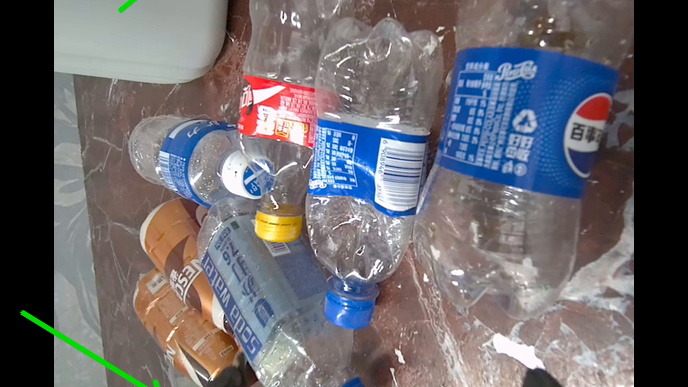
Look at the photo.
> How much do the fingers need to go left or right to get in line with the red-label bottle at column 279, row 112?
Approximately 5.4 centimeters left.
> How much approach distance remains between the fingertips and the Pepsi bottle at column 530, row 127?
About 4.8 centimeters.
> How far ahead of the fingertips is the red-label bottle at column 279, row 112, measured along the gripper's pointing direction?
Still 13.2 centimeters.
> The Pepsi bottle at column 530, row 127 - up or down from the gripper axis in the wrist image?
Head up to aim at the Pepsi bottle at column 530, row 127.
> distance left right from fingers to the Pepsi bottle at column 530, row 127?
Just about 5.1 centimeters right.
